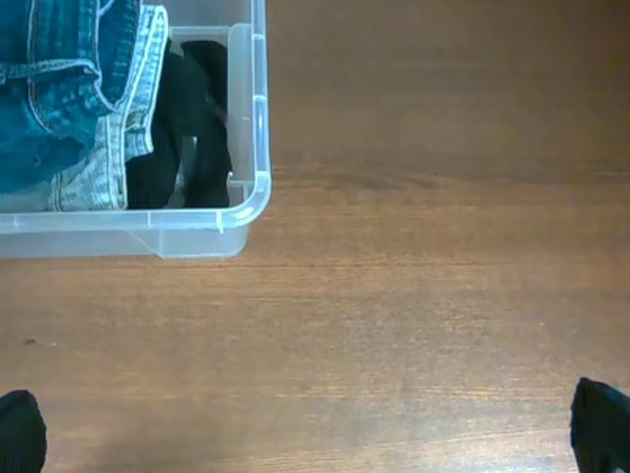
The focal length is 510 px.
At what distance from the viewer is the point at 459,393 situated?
0.422 metres

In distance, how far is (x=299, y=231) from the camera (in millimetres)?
454

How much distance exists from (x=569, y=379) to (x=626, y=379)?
0.049 meters

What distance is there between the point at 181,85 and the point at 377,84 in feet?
0.688

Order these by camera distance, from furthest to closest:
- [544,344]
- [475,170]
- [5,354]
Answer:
[475,170]
[544,344]
[5,354]

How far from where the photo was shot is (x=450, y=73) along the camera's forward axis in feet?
1.731

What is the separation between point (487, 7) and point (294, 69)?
230mm

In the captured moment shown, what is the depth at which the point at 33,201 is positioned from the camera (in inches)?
12.95

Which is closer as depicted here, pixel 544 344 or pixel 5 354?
pixel 5 354

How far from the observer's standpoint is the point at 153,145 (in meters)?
0.359

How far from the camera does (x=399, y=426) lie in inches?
16.10

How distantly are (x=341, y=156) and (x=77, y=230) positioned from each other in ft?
0.852

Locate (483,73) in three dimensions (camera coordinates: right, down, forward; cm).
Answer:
(17.2, -16.8, 53.1)

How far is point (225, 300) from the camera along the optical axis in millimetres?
427

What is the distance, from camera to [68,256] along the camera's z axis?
16.76 inches

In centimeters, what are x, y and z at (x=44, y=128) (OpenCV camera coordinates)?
(-15.6, -6.3, 28.4)

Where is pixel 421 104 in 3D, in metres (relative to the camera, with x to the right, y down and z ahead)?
(0.105, -0.131, 0.512)

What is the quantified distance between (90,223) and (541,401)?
1.222ft

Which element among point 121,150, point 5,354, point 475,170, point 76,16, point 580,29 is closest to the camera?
point 76,16

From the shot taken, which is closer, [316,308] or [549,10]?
[316,308]

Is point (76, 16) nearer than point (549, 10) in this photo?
Yes

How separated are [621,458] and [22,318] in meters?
0.436

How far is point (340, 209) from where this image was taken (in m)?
0.465
